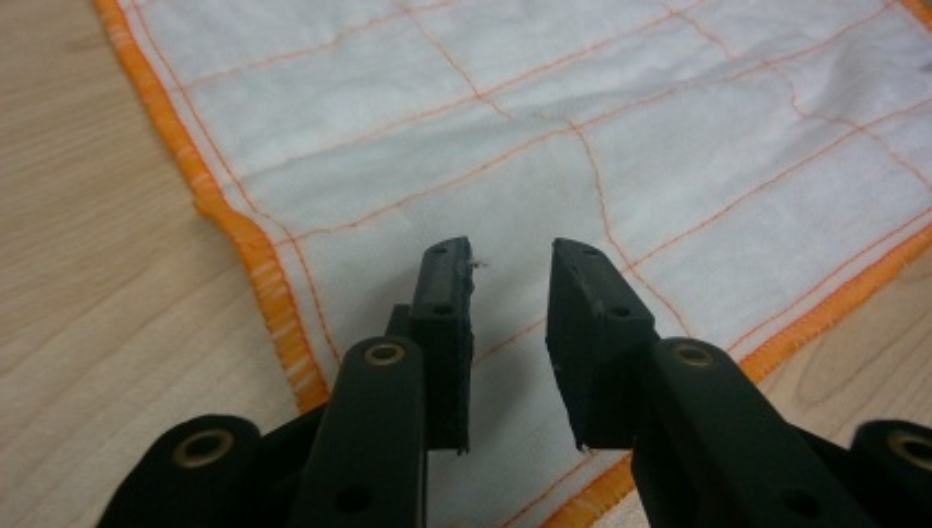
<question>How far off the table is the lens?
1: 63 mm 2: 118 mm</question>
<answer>2: 118 mm</answer>
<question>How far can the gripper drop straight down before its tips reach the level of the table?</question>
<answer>15 mm</answer>
